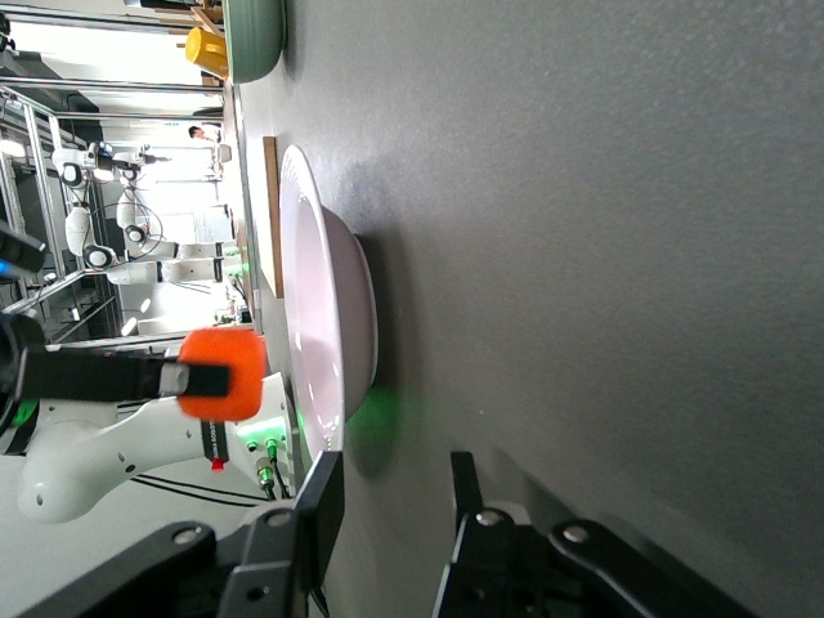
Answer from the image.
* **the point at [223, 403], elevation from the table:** 8.9 cm.
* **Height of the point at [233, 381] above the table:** 8.2 cm.
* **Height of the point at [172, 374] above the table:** 11.9 cm.
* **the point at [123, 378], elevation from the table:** 14.7 cm.
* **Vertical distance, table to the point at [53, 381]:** 18.6 cm.
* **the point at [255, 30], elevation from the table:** 3.0 cm.
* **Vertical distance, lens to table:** 7.9 cm.
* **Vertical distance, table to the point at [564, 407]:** 0.0 cm.
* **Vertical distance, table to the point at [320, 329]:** 1.6 cm.
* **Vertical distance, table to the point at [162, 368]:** 12.5 cm.
